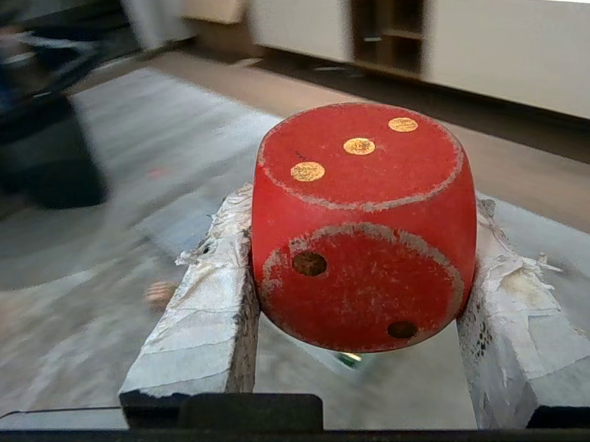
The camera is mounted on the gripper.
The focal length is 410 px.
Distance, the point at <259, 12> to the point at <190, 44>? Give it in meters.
approx. 0.783 m
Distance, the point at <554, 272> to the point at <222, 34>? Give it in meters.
approx. 2.136 m
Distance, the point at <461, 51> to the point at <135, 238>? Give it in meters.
approx. 1.203 m
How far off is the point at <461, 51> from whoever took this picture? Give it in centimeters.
approx. 134.2 cm
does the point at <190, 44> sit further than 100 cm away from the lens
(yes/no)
yes
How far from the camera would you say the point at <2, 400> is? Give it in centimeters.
approx. 85.8 cm
